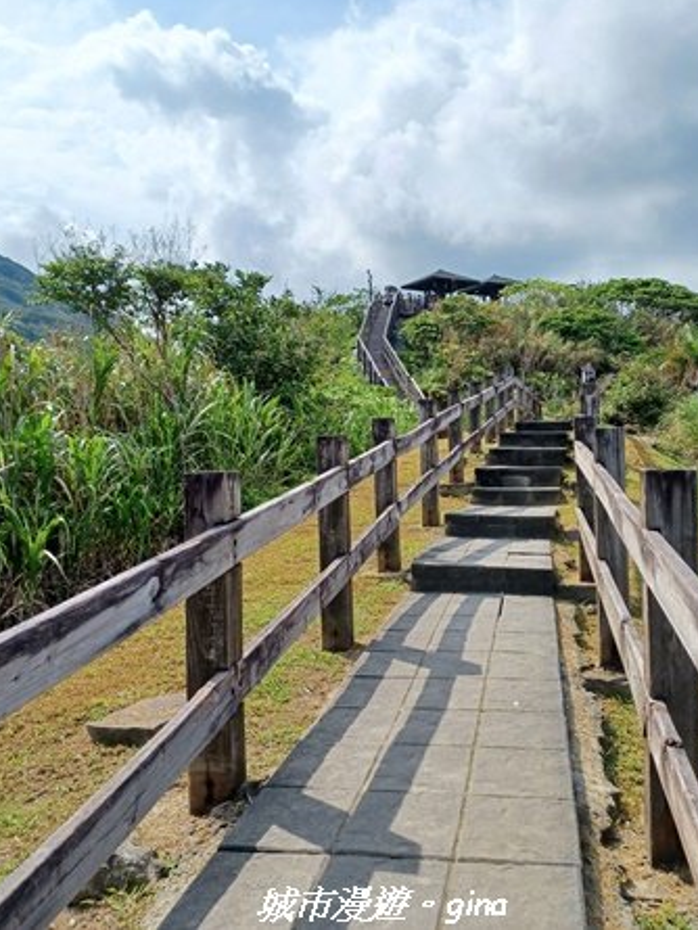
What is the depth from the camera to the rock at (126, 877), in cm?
251.8
